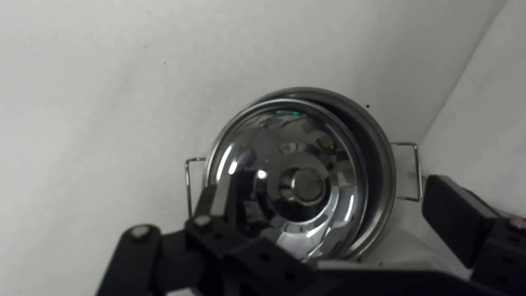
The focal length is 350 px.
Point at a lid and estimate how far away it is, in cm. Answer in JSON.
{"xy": [284, 145], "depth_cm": 18.3}
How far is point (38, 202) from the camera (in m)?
0.213
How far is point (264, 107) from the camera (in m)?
0.190
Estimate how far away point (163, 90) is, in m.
0.215
